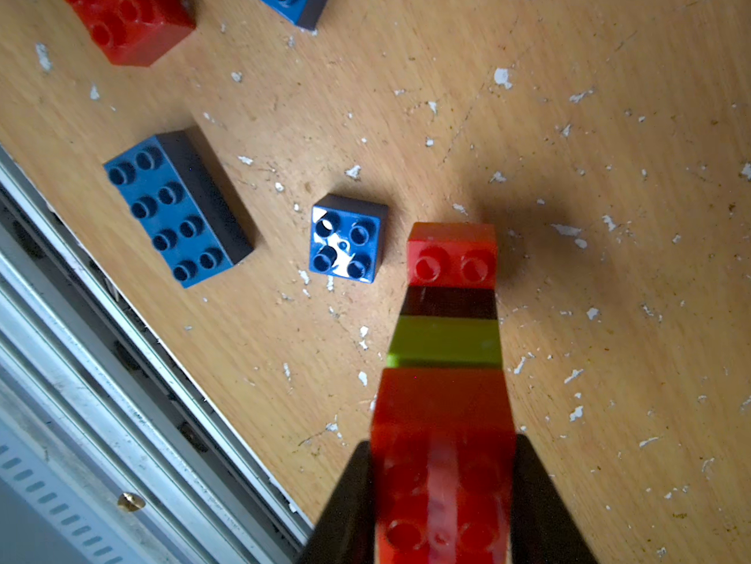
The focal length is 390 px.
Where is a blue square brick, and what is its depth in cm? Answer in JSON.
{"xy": [159, 175], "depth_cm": 17.3}
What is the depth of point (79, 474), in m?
0.263
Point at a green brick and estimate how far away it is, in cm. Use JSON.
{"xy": [432, 341], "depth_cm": 10.5}
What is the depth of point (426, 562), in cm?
8.5
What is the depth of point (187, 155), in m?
0.181
